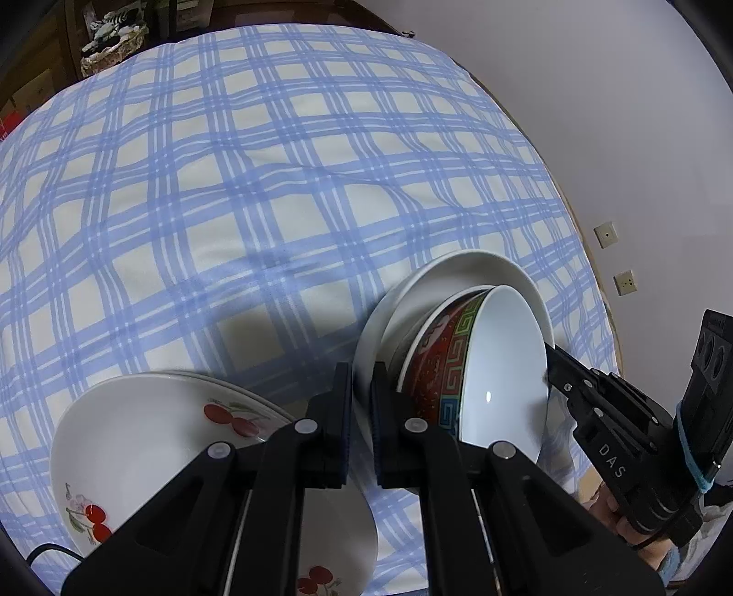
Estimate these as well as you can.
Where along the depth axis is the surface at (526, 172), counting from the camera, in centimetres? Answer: It's 29.2 cm away.
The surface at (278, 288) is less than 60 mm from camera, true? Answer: no
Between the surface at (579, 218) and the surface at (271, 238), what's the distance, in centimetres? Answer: I get 115.6 cm.
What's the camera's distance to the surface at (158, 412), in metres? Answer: I'd say 0.102 m.
